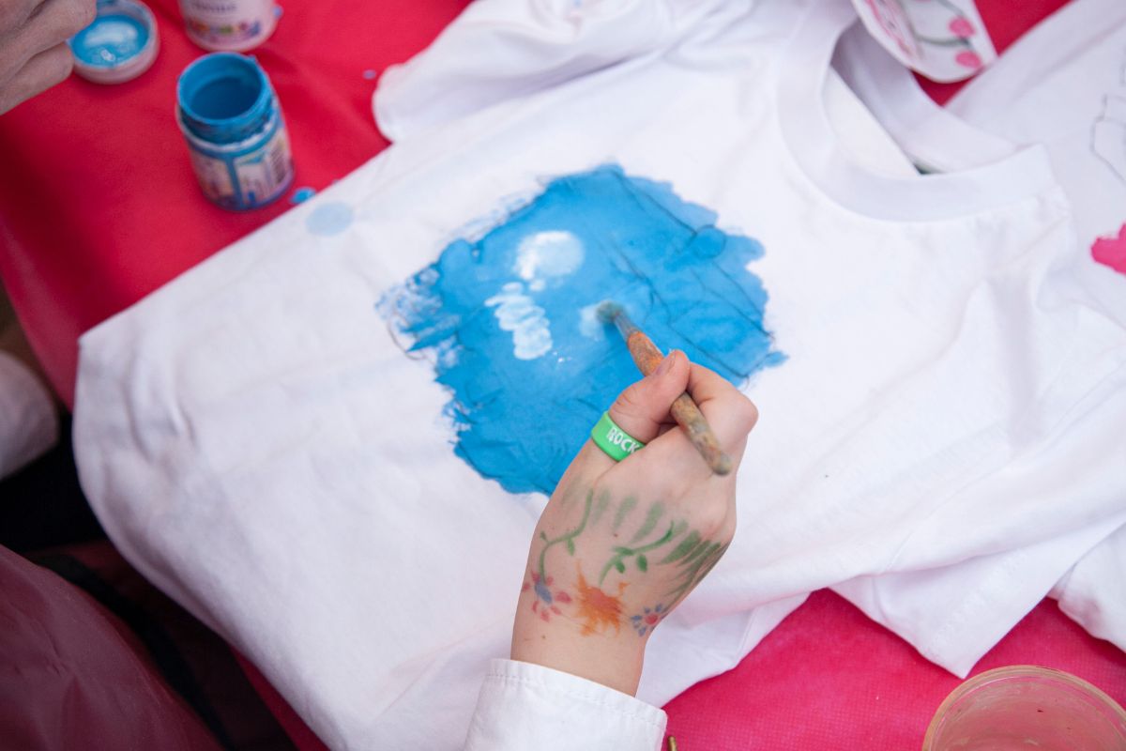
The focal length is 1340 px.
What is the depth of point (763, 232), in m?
0.55
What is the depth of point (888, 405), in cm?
51.4
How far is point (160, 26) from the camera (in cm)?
63.7
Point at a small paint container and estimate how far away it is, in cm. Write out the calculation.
Pixel: (233, 130)
Opposite edges: (210, 54), (257, 207)
Apparent size = √((257 − 210)² + (207 − 54)²) = 160 px
True size ≈ 6.8 cm
Distance = focal length × true size ÷ apparent size = 1340 × 6.8 ÷ 160 = 57.0 cm
